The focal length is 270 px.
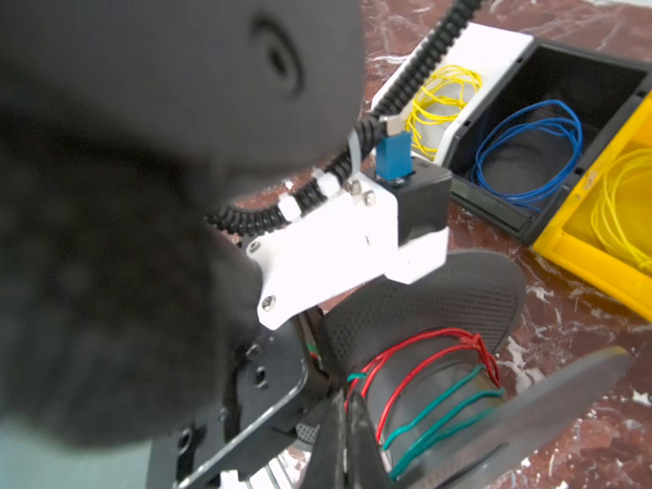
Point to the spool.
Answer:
(426, 296)

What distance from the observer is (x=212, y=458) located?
8.4cm

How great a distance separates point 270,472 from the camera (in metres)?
0.323

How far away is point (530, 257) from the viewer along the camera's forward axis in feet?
0.956

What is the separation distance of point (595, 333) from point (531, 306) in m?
0.054

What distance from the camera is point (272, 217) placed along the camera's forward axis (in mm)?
107

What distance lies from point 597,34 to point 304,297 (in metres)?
0.525

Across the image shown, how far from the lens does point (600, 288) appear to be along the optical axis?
0.762ft

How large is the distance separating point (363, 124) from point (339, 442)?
0.311 ft

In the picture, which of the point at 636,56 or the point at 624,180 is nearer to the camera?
the point at 624,180

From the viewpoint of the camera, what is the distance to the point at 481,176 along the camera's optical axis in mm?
328

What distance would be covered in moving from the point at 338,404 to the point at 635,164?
13.92 inches

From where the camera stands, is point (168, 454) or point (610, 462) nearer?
point (168, 454)

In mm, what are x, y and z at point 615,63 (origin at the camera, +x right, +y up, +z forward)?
(277, 162, 247)

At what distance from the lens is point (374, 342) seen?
163 mm

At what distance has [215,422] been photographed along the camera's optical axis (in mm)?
92

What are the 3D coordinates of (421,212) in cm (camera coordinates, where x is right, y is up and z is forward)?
(4.0, 1.2, 11.4)

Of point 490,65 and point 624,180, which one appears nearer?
point 624,180
